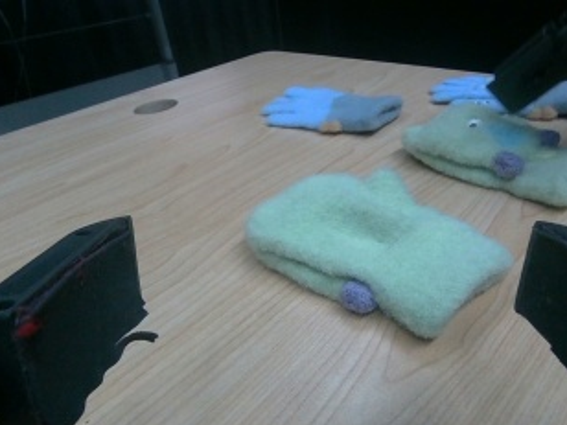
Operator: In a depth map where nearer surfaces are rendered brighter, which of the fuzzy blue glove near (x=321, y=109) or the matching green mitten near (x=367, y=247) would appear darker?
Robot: The fuzzy blue glove
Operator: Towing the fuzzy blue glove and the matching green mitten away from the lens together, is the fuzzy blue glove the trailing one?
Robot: No
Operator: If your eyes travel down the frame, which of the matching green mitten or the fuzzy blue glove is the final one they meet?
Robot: The matching green mitten
